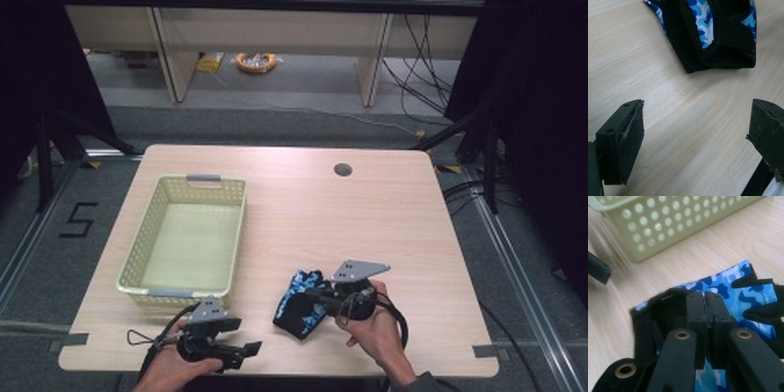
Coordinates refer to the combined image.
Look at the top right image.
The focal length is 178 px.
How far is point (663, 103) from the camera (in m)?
0.14
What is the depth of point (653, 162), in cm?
11.5
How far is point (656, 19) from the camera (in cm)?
18.4
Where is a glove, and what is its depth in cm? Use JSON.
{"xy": [715, 33], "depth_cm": 14.0}
